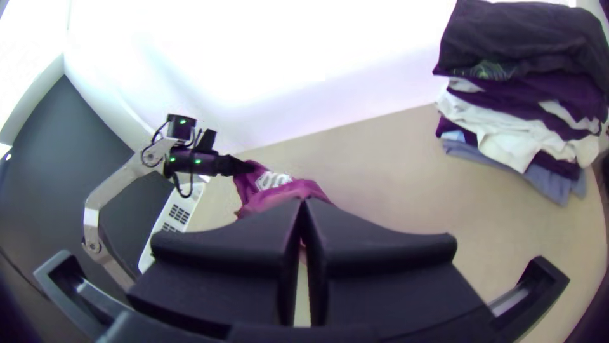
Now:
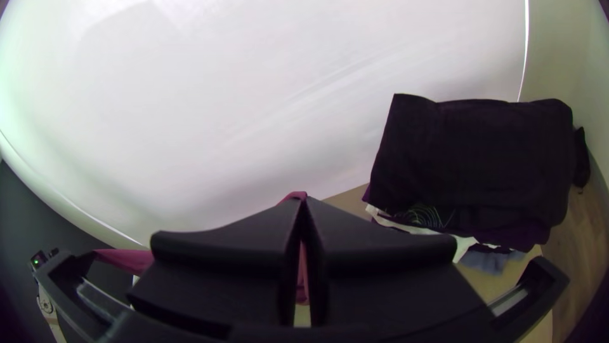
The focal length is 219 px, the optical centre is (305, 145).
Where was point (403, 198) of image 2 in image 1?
[470, 52]
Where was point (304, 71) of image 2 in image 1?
out of view
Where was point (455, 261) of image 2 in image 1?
[520, 169]
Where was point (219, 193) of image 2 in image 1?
[289, 95]
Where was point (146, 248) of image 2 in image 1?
hidden
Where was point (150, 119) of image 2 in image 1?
[245, 4]
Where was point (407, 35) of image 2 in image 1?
out of view
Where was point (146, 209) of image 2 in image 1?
[207, 112]
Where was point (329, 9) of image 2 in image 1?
out of view
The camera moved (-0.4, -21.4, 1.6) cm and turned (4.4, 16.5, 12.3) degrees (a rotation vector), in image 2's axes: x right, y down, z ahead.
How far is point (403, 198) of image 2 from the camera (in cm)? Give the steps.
In image 1: (470, 52)
Lens distortion: too large to triangulate
Estimated depth ≈ 25.8 cm
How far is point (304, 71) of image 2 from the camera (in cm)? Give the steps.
In image 1: out of view, so can't triangulate
Estimated depth ≈ 37.2 cm
